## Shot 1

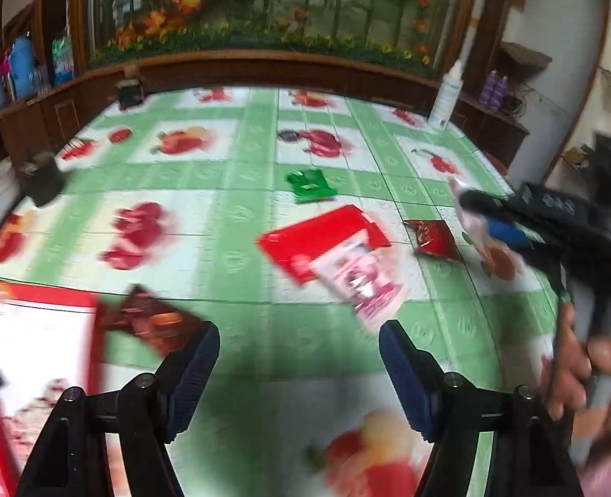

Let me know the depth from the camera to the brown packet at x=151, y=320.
16.3 cm

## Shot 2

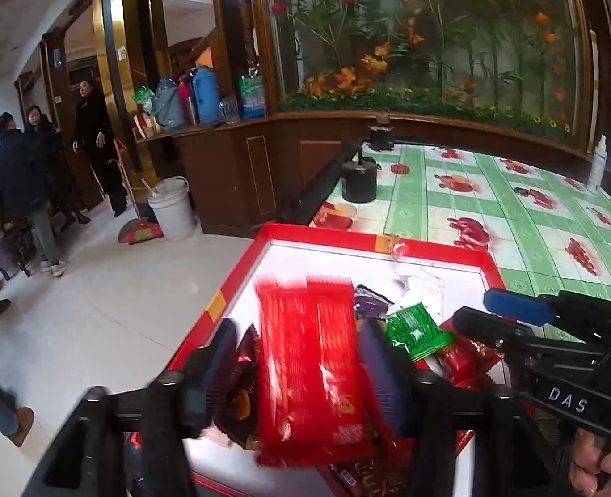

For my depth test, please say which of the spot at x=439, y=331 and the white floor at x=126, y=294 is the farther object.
the white floor at x=126, y=294

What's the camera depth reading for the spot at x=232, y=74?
126.5 cm

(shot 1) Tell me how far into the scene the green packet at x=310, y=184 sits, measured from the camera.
28.3 cm

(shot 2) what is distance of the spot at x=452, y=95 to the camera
106.5 cm

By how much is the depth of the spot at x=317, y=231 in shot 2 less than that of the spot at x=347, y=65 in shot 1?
68.1 cm

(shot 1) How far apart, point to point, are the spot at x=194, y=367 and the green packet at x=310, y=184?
23.1 cm

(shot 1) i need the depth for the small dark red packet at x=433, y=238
24.0 cm

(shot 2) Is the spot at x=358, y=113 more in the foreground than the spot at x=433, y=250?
no

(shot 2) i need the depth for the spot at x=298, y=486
11.8 cm

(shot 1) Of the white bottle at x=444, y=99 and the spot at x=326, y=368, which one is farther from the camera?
the white bottle at x=444, y=99

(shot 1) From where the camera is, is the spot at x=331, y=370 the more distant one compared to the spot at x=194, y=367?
yes

